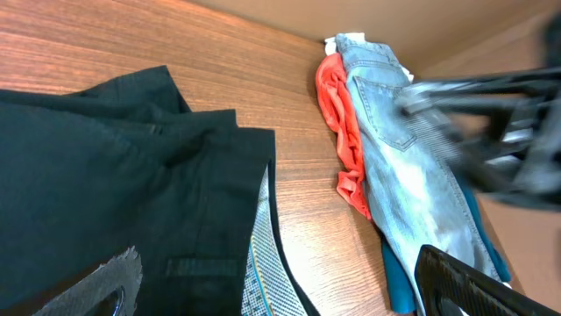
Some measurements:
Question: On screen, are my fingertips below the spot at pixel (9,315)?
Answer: No.

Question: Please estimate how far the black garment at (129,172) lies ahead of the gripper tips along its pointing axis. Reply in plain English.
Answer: Measured along the approach axis, the fingertips are short of the black garment at (129,172) by 123 mm.

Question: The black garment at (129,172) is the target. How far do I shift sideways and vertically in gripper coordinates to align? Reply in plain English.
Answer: Aligning the claw with the black garment at (129,172) in gripper coordinates takes 118 mm to the left and 35 mm down.

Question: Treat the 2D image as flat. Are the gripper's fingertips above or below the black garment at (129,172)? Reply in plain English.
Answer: The gripper's fingertips appear below the black garment at (129,172) in the 2D image.

